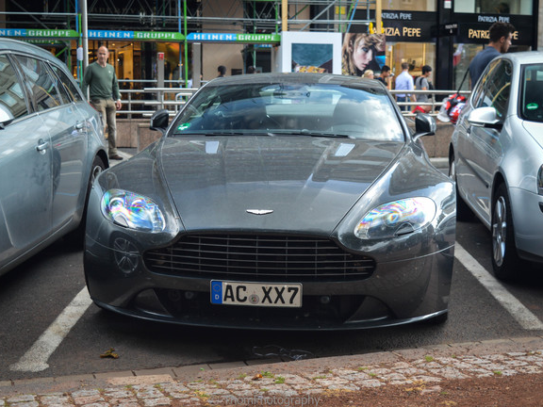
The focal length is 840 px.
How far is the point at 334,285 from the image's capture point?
4159 mm

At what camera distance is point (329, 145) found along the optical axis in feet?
17.3

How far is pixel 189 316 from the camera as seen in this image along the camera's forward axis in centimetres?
431

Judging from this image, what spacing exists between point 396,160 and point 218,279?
1450 mm

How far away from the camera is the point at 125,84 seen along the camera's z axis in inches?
1072

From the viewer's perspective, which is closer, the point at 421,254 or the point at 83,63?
the point at 421,254

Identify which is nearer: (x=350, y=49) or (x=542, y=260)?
(x=542, y=260)

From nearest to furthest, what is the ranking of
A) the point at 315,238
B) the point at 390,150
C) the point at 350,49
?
the point at 315,238
the point at 390,150
the point at 350,49

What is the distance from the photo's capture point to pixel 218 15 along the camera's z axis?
29656mm

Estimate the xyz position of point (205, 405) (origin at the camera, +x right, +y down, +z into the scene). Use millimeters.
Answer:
(-257, 782, 3240)

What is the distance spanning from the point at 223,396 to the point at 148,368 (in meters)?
0.85

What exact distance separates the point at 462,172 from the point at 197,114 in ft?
9.37

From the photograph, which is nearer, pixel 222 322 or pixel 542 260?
pixel 222 322

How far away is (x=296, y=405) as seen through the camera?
324cm

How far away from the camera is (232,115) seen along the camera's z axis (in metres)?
5.86

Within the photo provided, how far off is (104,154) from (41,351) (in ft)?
10.6

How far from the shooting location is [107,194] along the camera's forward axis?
4.64m

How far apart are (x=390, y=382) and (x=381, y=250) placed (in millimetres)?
870

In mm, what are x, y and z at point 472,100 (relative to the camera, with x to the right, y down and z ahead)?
(1905, -977, 7951)

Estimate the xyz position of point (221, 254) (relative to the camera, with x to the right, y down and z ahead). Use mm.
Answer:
(-252, 257, 4189)

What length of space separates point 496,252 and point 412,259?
1.93 m

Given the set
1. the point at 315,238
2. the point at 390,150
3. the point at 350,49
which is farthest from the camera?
the point at 350,49

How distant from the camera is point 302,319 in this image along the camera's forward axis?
4.27 metres
